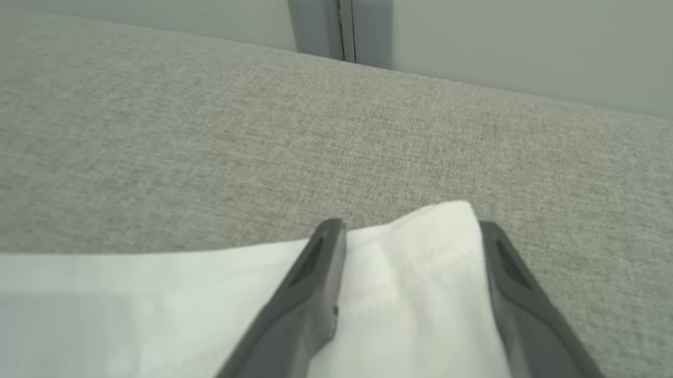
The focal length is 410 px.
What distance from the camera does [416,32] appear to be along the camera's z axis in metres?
0.416

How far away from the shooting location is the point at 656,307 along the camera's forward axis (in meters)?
0.096

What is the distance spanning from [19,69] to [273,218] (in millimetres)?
134

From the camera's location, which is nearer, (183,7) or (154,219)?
(154,219)

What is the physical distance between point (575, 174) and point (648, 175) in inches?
1.03

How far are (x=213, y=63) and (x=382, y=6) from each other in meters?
0.278

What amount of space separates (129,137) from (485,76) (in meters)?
0.378

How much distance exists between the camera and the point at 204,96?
0.538 ft

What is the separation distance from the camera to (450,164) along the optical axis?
0.135 metres

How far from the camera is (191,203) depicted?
0.425 feet

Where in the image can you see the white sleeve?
(72, 340)

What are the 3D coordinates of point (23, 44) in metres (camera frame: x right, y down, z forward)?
(-0.134, -0.062, 0.192)

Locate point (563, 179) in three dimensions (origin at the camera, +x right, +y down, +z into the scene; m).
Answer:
(0.076, -0.003, 0.128)

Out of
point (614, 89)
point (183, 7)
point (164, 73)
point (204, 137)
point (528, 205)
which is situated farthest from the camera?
point (183, 7)

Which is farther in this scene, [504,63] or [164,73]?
[504,63]

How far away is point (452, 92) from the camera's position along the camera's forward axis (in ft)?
0.527

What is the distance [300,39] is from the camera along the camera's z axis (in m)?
0.460

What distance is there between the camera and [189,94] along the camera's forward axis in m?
0.165
